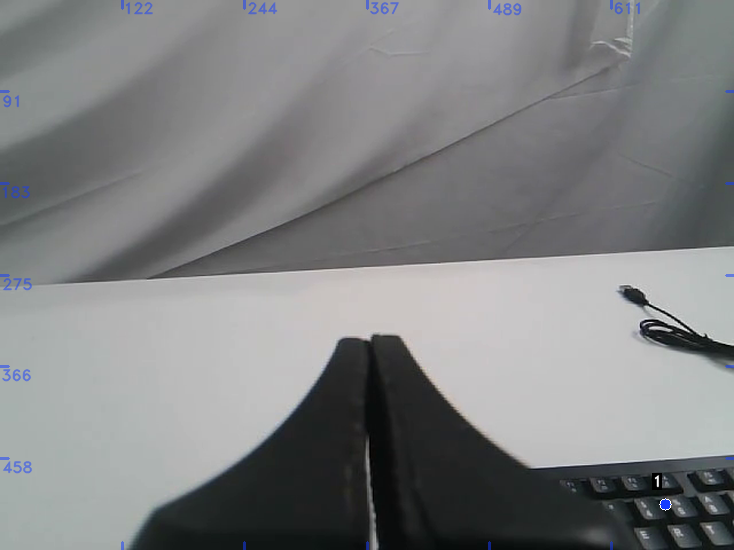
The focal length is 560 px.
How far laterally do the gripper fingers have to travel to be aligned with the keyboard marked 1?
Right by 12 centimeters.
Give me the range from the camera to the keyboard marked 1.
About 22 centimeters.
